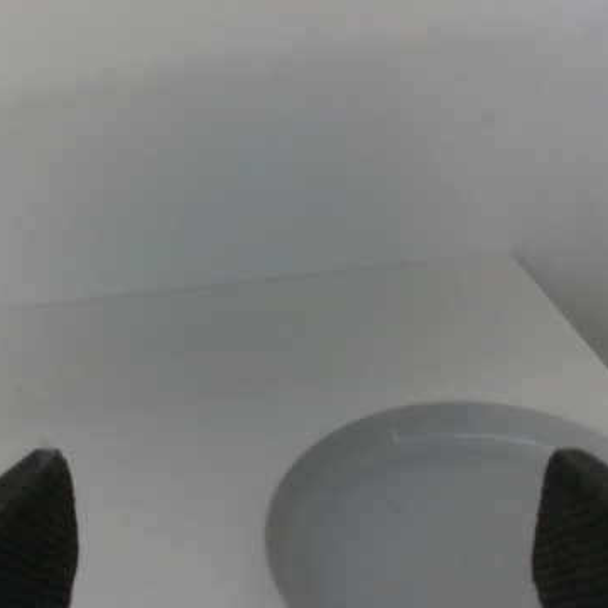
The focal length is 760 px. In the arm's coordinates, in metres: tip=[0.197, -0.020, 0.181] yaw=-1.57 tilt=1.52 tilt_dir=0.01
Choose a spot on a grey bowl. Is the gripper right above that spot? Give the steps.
Grey bowl: pixel (466, 505)
Spot straight below the gripper: below the image
Gap right in the image ~ 0.073 m
Gap up in the image ~ 0.216 m
Image right, in the arm's axes = (cos(yaw), sin(yaw)) = (cos(-1.57), sin(-1.57)) = (0.001, -1.000)
Image up, in the arm's axes = (-sin(yaw), cos(yaw)) = (1.000, 0.001)
Move = gap right * image right + gap up * image up = 0.073 * (0.001, -1.000) + 0.216 * (1.000, 0.001) = (0.216, -0.073) m
Target = tip + move = (0.197, -0.020) + (0.216, -0.073) = (0.413, -0.093) m
Length of the move = sqrt(0.216**2 + (-0.073)**2) = 0.228 m
Lined up (within 0.02 m)? 0.228 >= 0.02, so no
